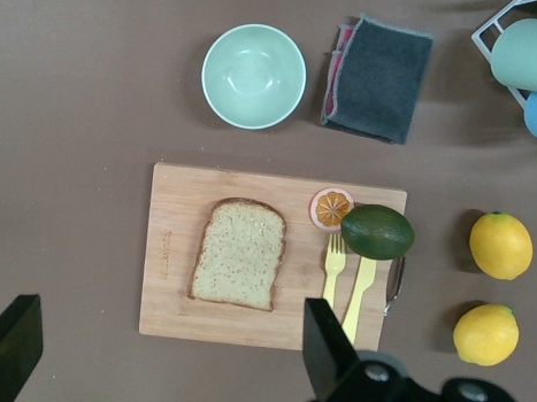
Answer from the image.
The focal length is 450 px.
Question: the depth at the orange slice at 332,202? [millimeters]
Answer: The camera is 569 mm from the orange slice at 332,202.

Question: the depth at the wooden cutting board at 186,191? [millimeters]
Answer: The camera is 572 mm from the wooden cutting board at 186,191.

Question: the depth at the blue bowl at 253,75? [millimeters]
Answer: The camera is 551 mm from the blue bowl at 253,75.

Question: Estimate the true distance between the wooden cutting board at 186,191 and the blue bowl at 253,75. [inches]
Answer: About 6.7 in, straight-line.

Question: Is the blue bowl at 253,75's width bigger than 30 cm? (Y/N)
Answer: N

